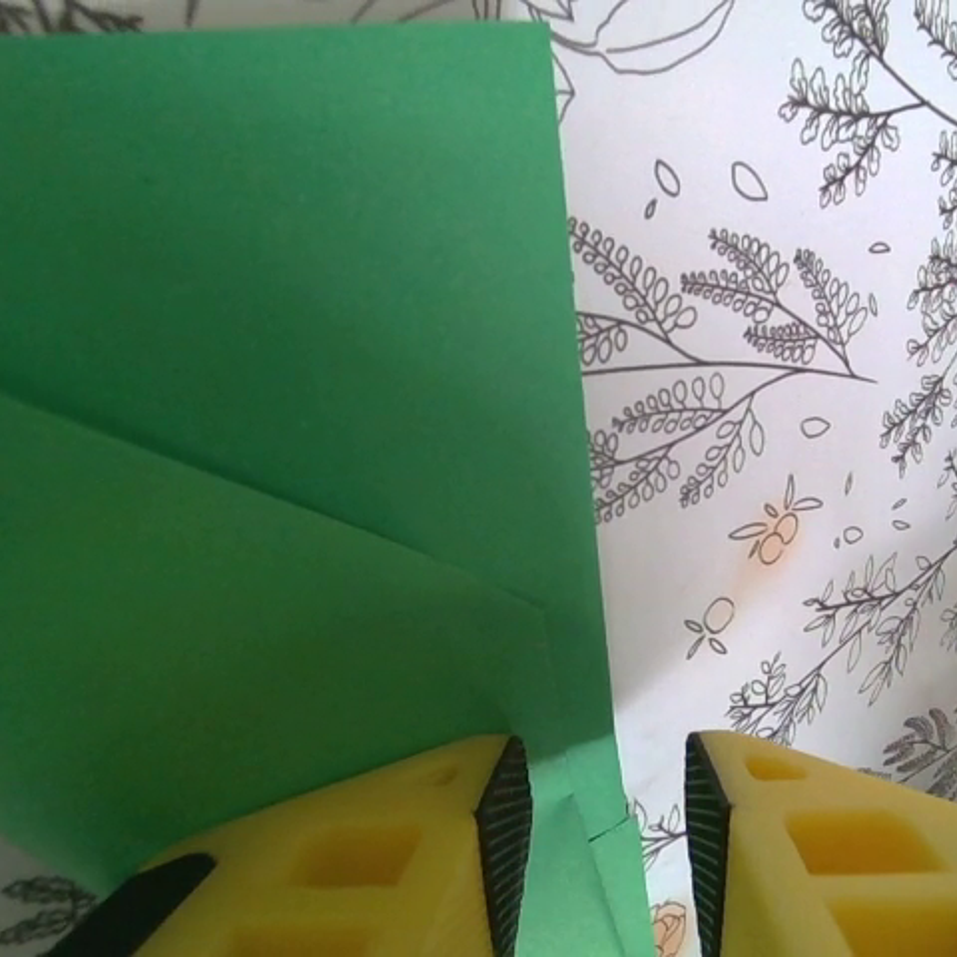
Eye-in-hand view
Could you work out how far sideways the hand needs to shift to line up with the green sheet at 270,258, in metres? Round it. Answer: Left by 0.03 m.
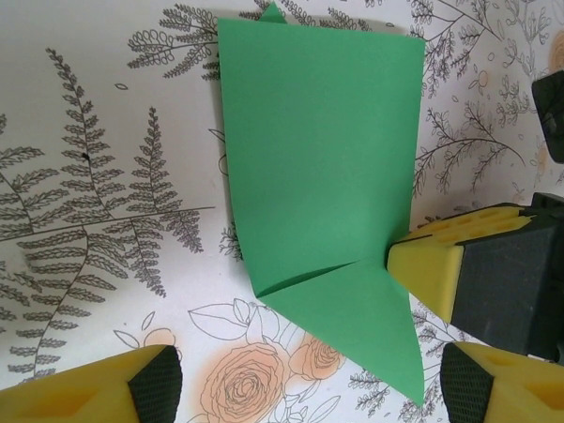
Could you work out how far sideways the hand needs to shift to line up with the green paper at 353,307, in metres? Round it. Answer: Right by 0.02 m.
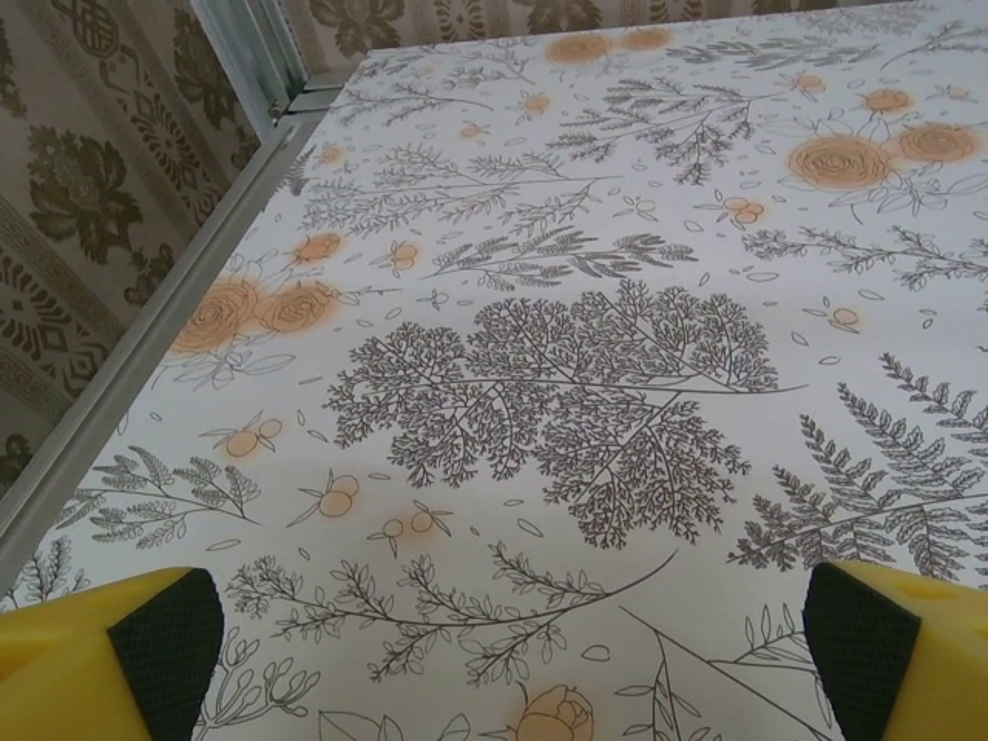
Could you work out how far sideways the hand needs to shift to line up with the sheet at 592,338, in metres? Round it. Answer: Right by 0.03 m.
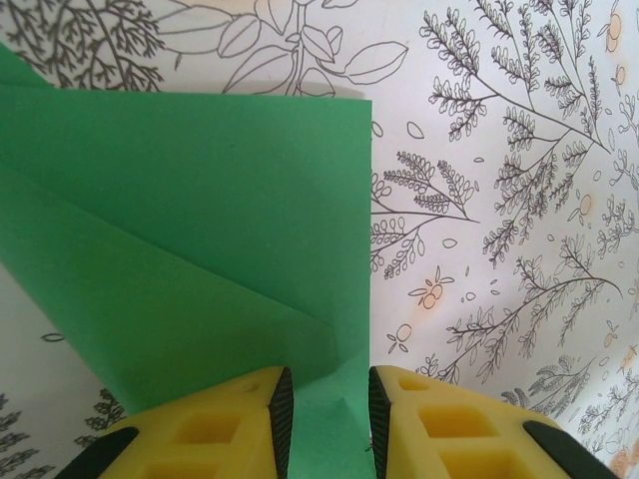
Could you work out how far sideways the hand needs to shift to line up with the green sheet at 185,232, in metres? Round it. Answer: Left by 0.03 m.
